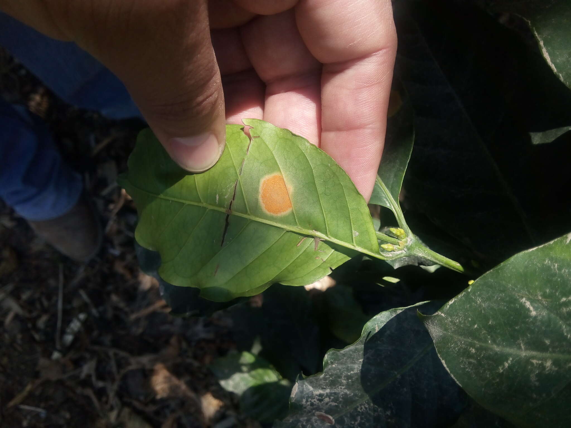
Next: point (263, 88) or the twig on ground @ (60, 310), which is closer to the camera?
That would be point (263, 88).
Which one is deeper in the image, point (149, 218) or the gray shoe @ (73, 231)?
That would be the gray shoe @ (73, 231).
Which one's further back, point (70, 218) or point (304, 228)?
That's point (70, 218).
Now find how far the gray shoe @ (73, 231) is from the twig on ground @ (60, 310). I need it in cm.
Roughly 12.0 cm in a straight line.
what is distance between point (149, 218) and point (304, 228)
I need it in cm.
My estimate is 12.7 cm.
